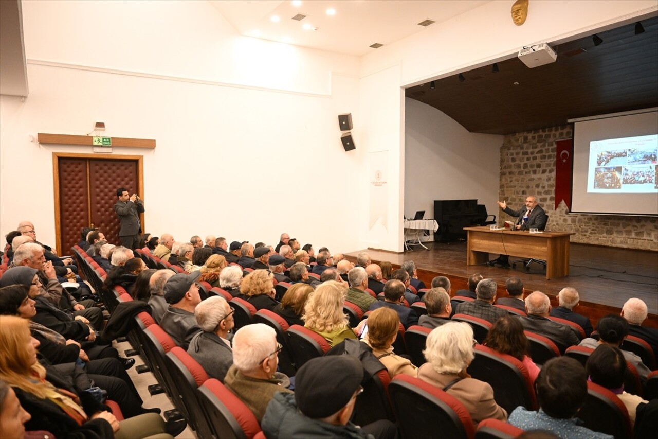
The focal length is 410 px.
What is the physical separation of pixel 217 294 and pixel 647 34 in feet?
27.0

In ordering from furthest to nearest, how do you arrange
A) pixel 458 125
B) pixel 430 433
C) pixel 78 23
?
pixel 458 125, pixel 78 23, pixel 430 433

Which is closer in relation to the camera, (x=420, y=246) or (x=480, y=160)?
(x=420, y=246)

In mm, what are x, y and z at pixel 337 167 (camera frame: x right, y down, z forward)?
(216, -1323, 10461)

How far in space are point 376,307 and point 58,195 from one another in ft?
22.1

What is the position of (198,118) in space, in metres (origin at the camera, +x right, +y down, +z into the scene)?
(-2.73, -2.10, 8.56)

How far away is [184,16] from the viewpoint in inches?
328

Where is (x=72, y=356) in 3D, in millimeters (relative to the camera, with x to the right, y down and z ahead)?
(-1460, 779, 2340)

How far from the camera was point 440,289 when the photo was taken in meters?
3.02

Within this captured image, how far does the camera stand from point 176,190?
330 inches

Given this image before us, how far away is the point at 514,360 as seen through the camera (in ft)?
7.34

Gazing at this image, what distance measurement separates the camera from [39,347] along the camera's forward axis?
2227 mm

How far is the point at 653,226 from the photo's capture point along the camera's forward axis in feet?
32.9

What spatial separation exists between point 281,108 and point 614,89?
7.43m

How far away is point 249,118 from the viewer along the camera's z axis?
916 cm

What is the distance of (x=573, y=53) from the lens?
25.7 feet

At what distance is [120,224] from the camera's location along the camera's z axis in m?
7.75

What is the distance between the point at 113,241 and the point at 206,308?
6645 millimetres

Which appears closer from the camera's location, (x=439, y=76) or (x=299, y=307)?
(x=299, y=307)

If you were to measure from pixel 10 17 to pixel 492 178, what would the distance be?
43.1 ft

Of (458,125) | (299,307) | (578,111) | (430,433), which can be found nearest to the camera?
(430,433)

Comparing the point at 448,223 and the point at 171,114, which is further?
the point at 448,223

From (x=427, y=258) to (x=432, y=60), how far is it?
4.16 m
